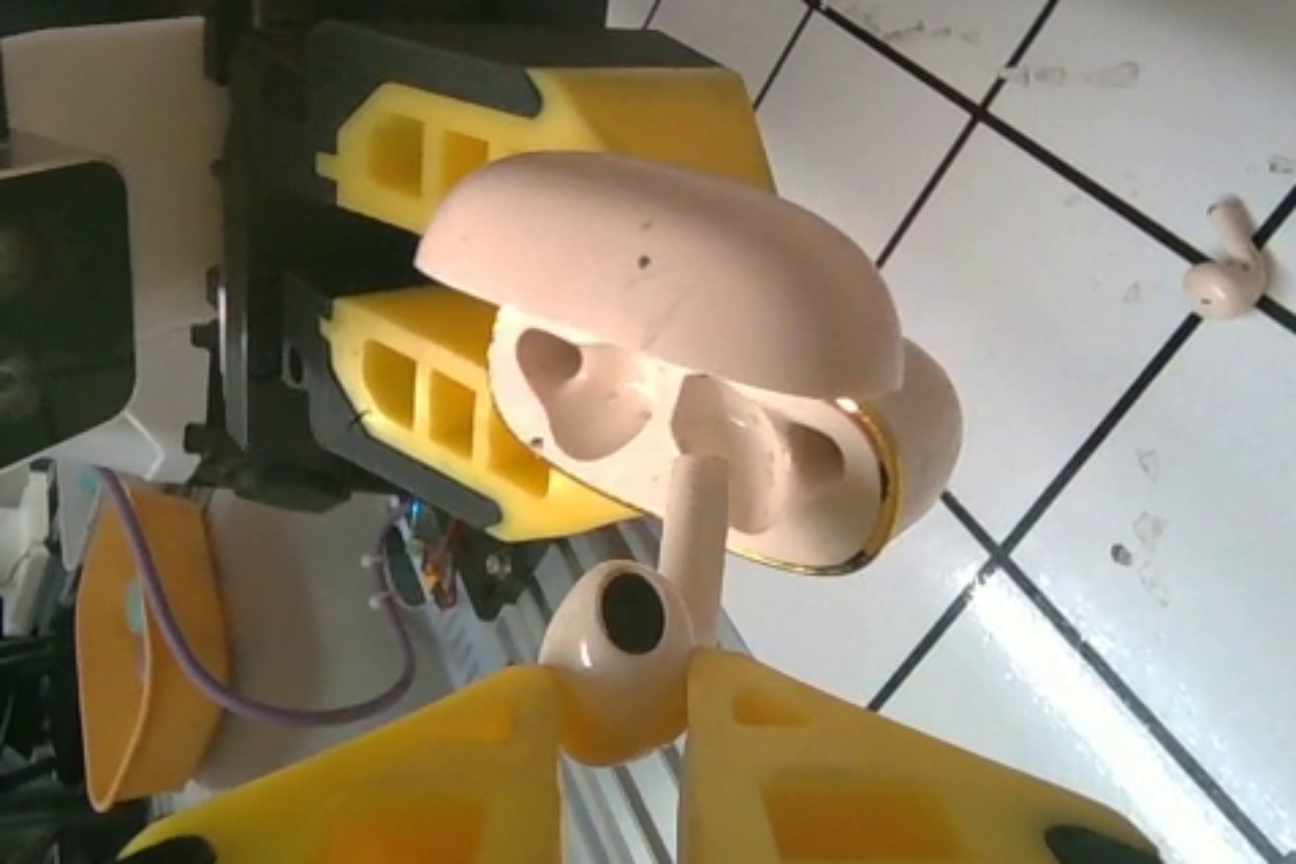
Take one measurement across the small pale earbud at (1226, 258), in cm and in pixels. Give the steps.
Actual size: about 1.7 cm
Opposite edges: (1189, 271), (1256, 249)
Apparent size = sqrt((1256 - 1189)^2 + (271 - 249)^2) = 71 px
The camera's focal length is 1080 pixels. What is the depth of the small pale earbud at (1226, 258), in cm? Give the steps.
Distance = focal length * actual size / apparent size = 1080 * 1.7 / 71 = 25.9 cm
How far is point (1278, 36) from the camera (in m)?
0.277
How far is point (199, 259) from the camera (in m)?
0.185
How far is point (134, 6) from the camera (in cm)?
21.6
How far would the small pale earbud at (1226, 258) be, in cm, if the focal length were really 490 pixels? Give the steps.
Distance = focal length * actual size / apparent size = 490 * 1.7 / 71 = 11.7 cm
